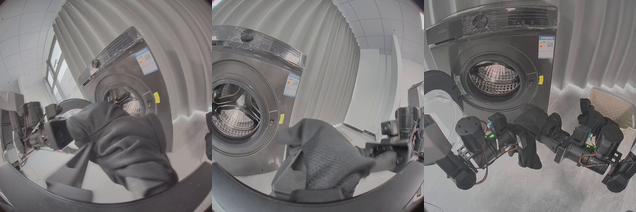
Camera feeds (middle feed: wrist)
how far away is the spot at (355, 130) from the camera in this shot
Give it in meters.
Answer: 2.114 m
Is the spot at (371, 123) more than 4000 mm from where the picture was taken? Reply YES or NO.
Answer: NO
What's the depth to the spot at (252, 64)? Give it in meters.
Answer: 0.179 m
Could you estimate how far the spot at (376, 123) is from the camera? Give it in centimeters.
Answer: 187.5 cm
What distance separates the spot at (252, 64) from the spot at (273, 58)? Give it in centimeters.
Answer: 8.2 cm
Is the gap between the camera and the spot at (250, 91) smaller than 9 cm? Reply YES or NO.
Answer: NO
